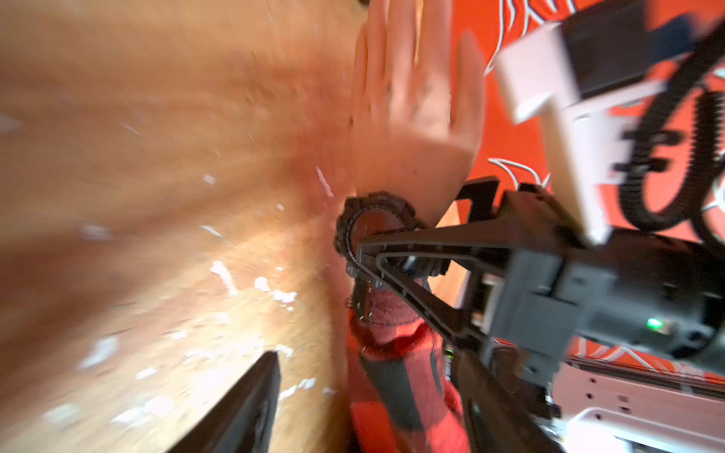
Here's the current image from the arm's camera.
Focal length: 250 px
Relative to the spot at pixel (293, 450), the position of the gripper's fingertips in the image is higher.
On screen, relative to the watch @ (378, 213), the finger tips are lower.
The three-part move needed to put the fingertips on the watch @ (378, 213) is 1 cm to the right, 2 cm up and 9 cm forward.
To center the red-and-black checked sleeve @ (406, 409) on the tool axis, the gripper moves 3 cm to the right and 10 cm down.
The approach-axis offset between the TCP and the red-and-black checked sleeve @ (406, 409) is 4 cm.
